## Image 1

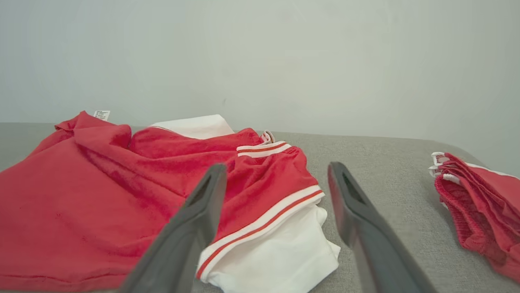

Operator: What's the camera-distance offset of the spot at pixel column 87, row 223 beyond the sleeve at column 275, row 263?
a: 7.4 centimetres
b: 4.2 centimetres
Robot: b
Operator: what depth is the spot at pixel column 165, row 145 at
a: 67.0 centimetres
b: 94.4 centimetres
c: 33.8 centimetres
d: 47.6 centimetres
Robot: c
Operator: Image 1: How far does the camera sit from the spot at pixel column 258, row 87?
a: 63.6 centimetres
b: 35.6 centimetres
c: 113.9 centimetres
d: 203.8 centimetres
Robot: a
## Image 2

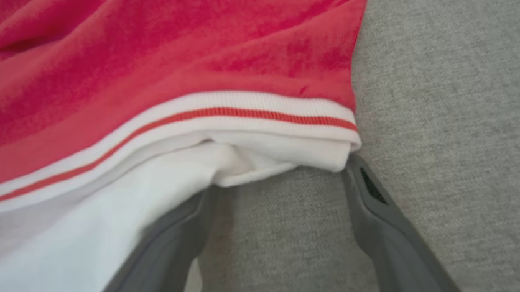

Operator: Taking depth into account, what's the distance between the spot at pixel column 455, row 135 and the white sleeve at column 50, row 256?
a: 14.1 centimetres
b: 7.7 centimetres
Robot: a
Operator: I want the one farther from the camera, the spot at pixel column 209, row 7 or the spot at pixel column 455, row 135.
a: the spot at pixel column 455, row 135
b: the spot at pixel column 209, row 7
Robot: b
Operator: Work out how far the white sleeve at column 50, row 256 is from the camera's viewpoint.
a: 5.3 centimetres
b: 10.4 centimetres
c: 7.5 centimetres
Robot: b
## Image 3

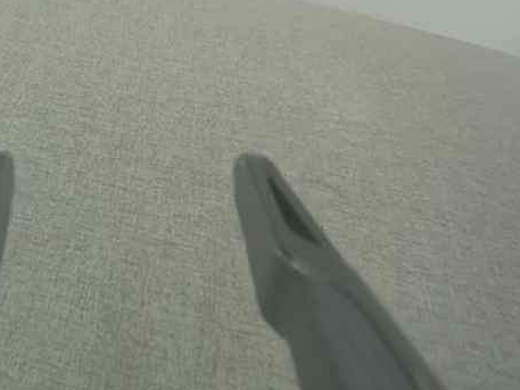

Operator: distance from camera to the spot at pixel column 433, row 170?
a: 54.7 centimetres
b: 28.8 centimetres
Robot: b
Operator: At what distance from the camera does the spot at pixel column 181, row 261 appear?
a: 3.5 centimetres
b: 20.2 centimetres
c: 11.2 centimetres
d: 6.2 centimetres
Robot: b
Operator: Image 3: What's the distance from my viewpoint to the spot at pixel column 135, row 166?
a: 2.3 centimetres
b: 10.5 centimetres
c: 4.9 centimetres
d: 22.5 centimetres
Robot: d
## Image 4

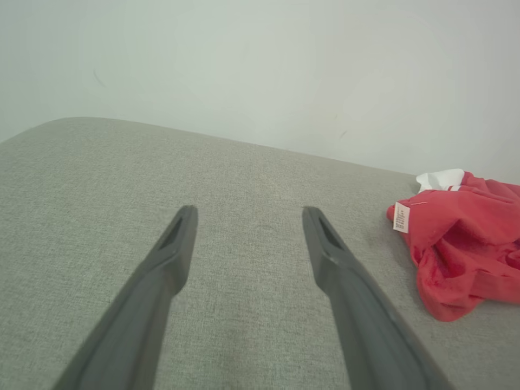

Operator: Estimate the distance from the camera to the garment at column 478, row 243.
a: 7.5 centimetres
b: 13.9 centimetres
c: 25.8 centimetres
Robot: c
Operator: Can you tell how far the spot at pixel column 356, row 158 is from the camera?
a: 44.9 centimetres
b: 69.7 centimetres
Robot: b
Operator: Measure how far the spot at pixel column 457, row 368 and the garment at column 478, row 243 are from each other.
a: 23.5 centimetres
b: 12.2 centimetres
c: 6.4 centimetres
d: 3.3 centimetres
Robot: b
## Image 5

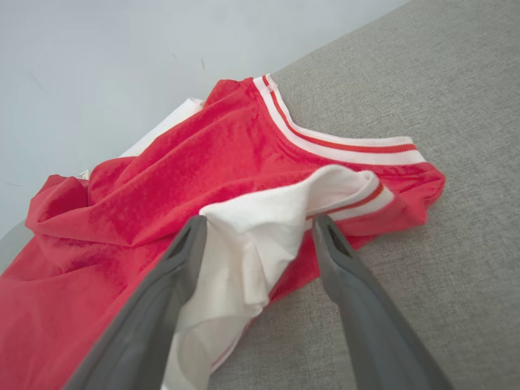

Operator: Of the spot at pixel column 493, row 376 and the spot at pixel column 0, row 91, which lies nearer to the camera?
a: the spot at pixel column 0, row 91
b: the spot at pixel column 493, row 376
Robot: b
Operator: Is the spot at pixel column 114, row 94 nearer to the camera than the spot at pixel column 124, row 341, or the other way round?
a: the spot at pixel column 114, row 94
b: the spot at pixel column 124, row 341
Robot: b
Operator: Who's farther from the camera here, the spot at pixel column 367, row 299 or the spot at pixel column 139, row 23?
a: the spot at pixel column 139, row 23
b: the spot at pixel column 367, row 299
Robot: a
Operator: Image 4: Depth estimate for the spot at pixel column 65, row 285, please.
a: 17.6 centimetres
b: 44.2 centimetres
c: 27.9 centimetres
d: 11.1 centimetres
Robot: a
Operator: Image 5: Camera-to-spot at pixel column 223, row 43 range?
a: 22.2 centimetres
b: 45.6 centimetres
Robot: b
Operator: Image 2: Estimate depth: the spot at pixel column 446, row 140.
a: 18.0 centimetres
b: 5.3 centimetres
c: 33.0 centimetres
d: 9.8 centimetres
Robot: d
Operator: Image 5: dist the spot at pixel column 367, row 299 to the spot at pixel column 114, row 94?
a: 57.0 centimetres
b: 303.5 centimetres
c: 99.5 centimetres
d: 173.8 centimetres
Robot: a
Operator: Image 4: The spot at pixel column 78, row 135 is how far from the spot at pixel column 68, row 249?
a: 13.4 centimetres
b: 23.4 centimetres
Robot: b
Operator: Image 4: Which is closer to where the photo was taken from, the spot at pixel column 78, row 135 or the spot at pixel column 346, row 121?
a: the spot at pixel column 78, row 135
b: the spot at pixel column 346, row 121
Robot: a
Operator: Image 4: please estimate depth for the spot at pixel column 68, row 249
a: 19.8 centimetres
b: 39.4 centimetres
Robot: a
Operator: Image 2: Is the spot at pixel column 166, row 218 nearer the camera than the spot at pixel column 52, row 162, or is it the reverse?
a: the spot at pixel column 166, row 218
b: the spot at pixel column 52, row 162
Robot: a
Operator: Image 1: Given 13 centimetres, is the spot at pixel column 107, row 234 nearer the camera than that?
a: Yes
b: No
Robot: b
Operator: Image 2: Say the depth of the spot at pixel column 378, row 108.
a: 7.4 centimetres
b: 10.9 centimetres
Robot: b
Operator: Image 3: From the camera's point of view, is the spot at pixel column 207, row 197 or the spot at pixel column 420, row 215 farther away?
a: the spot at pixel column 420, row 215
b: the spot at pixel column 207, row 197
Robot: a
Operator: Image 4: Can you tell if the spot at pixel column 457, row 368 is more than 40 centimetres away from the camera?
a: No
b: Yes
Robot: a
